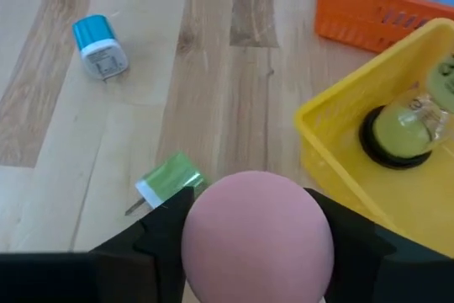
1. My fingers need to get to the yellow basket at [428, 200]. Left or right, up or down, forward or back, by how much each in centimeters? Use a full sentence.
The displacement from the fingertips to the yellow basket in the end-effector frame is 12.1 cm to the right, 3.3 cm down and 5.7 cm forward.
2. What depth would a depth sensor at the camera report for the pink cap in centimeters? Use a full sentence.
Measured from the camera, the pink cap is 7.3 cm away.
